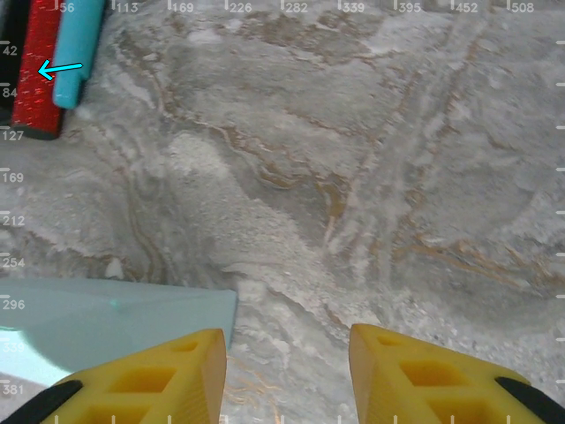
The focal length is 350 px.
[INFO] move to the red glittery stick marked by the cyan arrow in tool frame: Left: 249 mm, up: 54 mm and forward: 310 mm
